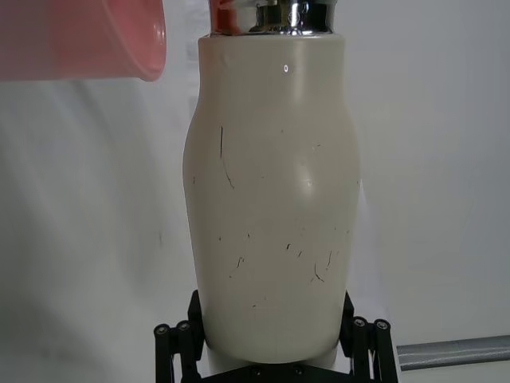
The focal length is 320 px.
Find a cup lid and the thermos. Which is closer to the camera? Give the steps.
Cup lid: at (80, 41), depth: about 7.9 cm
Thermos: at (271, 200), depth: about 10.2 cm
Comparison: 7.9 < 10.2
Closer: cup lid
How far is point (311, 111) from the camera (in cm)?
9.7
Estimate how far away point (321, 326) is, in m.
0.133
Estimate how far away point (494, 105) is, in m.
0.632
